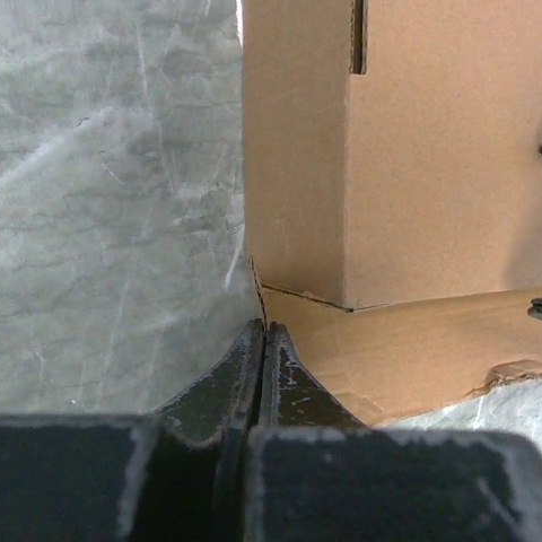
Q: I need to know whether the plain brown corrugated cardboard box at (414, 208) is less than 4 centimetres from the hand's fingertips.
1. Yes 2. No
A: 2. No
